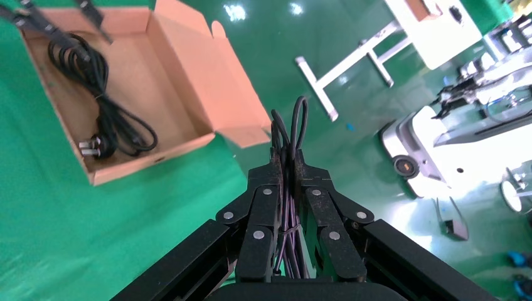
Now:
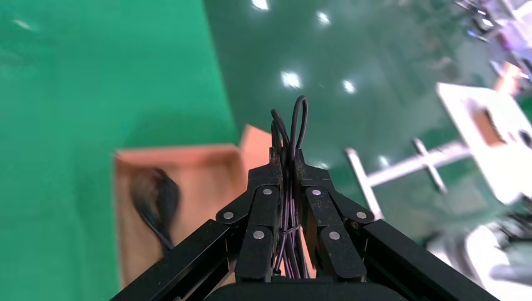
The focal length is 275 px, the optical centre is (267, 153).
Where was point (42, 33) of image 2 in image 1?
out of view
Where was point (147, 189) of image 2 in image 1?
[68, 56]
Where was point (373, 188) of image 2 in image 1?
[325, 89]
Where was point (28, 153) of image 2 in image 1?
out of view
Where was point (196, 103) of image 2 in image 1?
out of view
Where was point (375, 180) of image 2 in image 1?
[326, 81]
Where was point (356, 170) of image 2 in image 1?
[307, 77]
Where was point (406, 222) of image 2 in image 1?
[360, 117]
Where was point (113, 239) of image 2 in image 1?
[46, 101]
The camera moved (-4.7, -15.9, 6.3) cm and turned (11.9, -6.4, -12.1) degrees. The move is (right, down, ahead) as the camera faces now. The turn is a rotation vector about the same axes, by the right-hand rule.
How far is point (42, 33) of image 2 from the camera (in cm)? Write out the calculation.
Match in image 1: out of view, so can't triangulate
Depth by eye ≈ 40.1 cm
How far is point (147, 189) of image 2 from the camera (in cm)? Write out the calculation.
Match in image 1: (68, 56)
Lens distortion: small
Without the rotation = (68, 56) rotated by (-11.9, 6.4, 12.1) degrees = (137, 89)
Shift in y = 89 − 189 = -100 px
Pixels from centre = 89 − 153 = -64 px
Depth = (focal length × move down − pixels from centre × move ahead) ÷ shift = (275 × (-15.9) − (-64) × 6.3) ÷ (-100) = (-4372.5 − (-403.2)) ÷ (-100) = -3969.3 ÷ (-100) = 39.7 cm
